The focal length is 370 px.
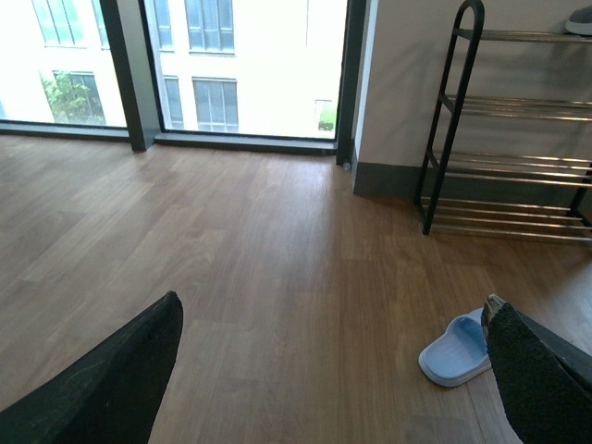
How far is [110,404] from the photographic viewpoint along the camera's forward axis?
2.69 inches

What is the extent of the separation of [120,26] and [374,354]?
1.463 meters

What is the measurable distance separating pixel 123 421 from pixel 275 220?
104.5 centimetres

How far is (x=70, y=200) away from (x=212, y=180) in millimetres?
469

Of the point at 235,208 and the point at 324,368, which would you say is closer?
the point at 324,368

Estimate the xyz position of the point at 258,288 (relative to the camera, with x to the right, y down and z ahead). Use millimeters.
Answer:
(-86, 140, 858)

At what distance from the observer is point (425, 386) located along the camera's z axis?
2.124 feet

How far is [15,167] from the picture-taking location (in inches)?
56.76

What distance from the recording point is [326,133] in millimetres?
1771

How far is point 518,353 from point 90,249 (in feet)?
3.551

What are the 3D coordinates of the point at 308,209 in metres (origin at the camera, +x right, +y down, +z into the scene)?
(0.041, -0.057, 1.176)

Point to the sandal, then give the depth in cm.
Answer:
[455,350], 67.1 cm

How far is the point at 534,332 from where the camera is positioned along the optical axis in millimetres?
81

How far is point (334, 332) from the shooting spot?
29.47 inches

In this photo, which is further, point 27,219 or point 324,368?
point 27,219

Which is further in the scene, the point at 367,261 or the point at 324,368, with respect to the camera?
the point at 367,261

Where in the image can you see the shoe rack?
[518, 166]

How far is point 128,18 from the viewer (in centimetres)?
141.1

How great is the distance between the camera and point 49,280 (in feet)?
2.865
